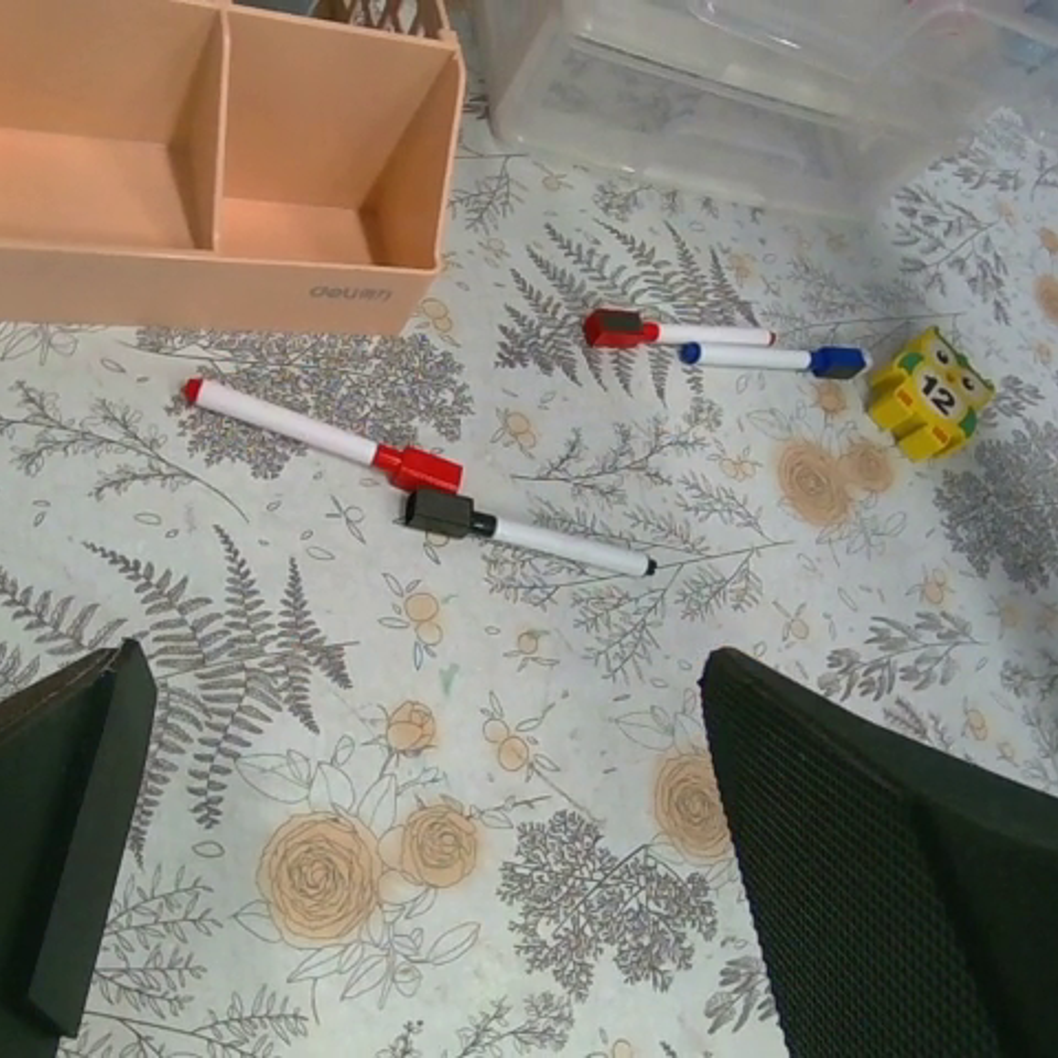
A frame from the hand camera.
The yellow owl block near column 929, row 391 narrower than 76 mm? Yes.
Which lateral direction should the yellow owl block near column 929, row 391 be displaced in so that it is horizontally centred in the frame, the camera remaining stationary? Left.
